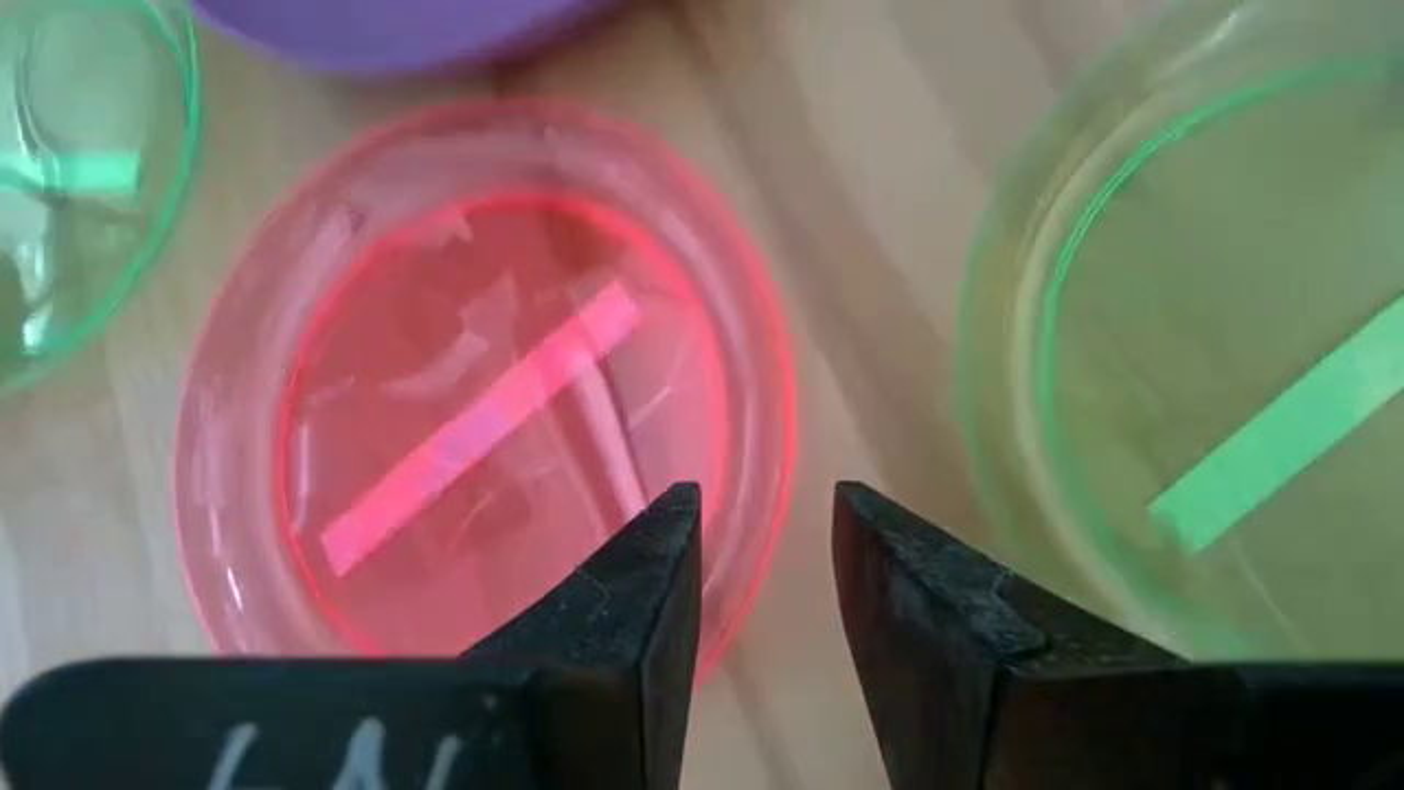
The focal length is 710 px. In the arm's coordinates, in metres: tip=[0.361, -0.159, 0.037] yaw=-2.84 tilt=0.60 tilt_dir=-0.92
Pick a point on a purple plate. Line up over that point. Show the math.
Purple plate: at (343, 36)
Where the gripper would land: (800, 532)
Error right in the picture ≈ -0.117 m
Error up in the picture ≈ 0.132 m
Picture right, in the arm's axes = (cos(yaw), sin(yaw)) = (cos(-2.84), sin(-2.84)) = (-0.955, -0.297)
Picture up, in the arm's axes = (-sin(yaw), cos(yaw)) = (0.297, -0.955)
Move = error right * picture right + error up * picture up = -0.117 * (-0.955, -0.297) + 0.132 * (0.297, -0.955) = (0.151, -0.091) m
New position = tip + move = (0.361, -0.159) + (0.151, -0.091) = (0.512, -0.250) m
Length of the move = sqrt(0.151^2 + (-0.091)^2) = 0.176 m
Lined up to begin with (within 0.02 m)? 0.176 >= 0.02, so no
